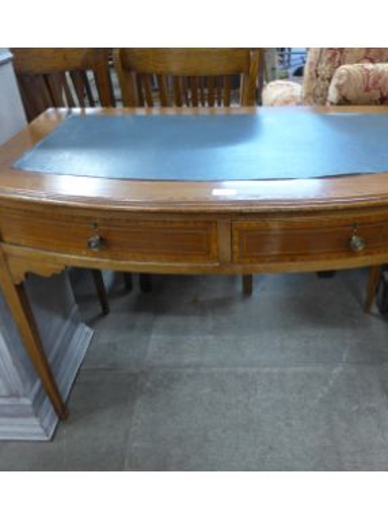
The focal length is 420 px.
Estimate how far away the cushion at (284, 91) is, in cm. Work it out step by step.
Endpoints: (261, 92), (301, 92)
Actual span ≈ 19.7 cm
Apparent span = 301 − 261 = 40 px
Depth = focal length × actual span / apparent span = 420 × 19.7 / 40 = 206.8 cm
